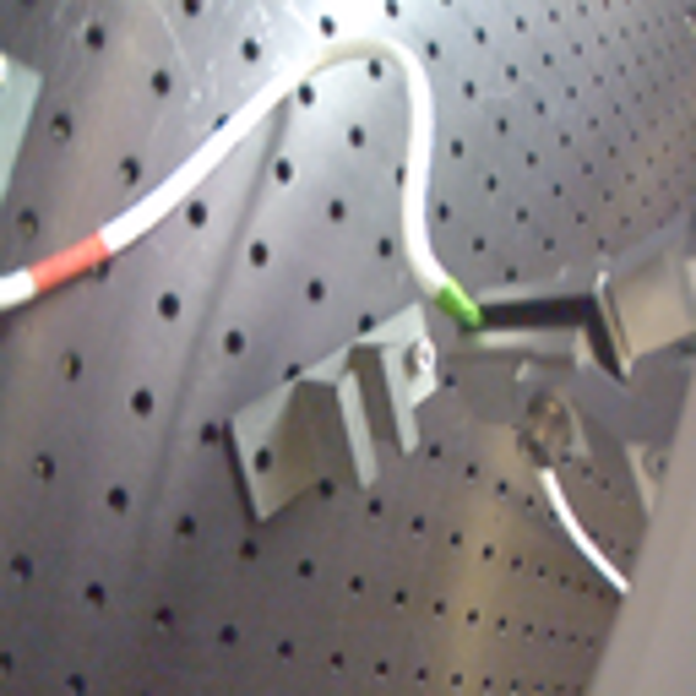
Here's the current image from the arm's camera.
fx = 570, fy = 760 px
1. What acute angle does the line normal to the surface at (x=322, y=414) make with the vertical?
88 deg
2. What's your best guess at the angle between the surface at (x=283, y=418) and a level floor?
1 deg
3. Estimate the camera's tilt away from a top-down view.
35 deg
